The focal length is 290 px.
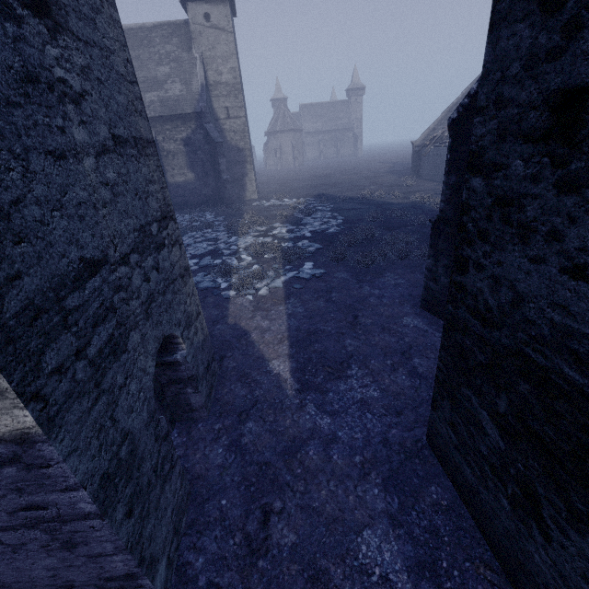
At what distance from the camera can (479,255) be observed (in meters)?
2.59

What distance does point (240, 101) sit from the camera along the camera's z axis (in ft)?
78.3

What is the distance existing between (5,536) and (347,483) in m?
3.31

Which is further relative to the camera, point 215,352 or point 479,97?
point 215,352

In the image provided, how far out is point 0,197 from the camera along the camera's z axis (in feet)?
5.49

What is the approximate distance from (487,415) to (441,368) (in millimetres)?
795

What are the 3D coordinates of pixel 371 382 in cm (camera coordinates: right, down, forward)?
(139, 158, 531)

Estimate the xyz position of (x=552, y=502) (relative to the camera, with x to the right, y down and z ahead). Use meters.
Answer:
(1.89, 1.52, 2.15)

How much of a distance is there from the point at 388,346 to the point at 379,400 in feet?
5.02

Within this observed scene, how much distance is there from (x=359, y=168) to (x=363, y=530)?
47534 millimetres

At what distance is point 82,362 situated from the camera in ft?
7.08

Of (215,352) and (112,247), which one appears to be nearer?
(112,247)

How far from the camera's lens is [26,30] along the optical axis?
6.59ft

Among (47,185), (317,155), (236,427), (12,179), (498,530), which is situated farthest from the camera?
(317,155)

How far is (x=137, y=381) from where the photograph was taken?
288 cm

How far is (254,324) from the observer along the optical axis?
24.5 feet

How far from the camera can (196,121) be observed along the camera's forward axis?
2220 centimetres

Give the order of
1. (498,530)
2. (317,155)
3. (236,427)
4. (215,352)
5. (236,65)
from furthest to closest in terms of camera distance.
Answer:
(317,155)
(236,65)
(215,352)
(236,427)
(498,530)

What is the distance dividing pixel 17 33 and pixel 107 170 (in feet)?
3.34

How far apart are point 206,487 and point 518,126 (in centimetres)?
497

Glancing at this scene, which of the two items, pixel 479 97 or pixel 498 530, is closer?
pixel 479 97

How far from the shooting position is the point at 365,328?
22.5 feet

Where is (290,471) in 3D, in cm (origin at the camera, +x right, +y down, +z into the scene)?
(-6, 240, 399)
